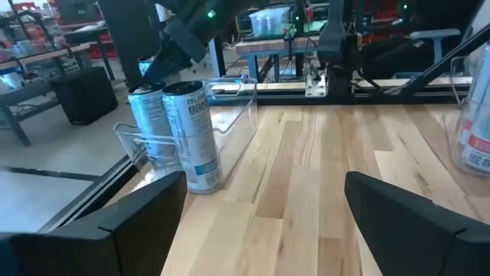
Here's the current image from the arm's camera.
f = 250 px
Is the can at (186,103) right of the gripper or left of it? left
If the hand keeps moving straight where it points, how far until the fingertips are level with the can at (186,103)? approx. 20.8 centimetres
